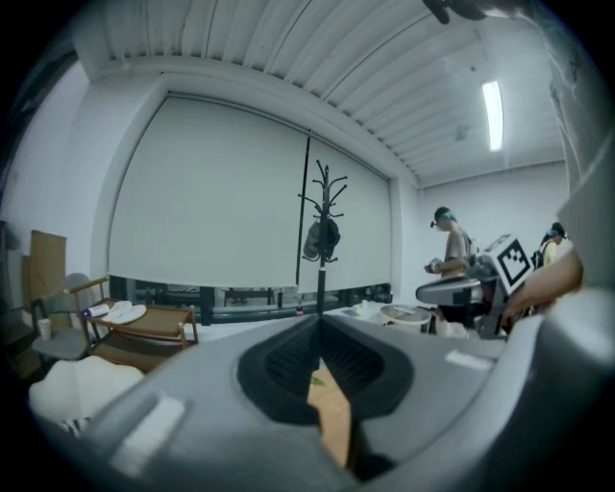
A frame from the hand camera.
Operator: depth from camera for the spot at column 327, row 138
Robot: 162.6 centimetres
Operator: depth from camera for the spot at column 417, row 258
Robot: 238.6 centimetres
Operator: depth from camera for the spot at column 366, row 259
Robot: 186.8 centimetres
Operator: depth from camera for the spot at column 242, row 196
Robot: 112.0 centimetres
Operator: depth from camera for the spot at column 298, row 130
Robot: 142.1 centimetres
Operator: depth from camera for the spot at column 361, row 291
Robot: 228.1 centimetres
